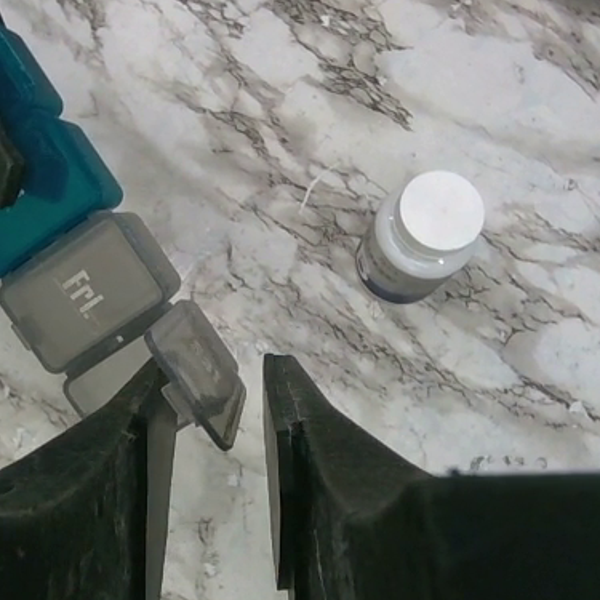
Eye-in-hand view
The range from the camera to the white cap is 28.0 centimetres.
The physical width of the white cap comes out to 3.9 centimetres.
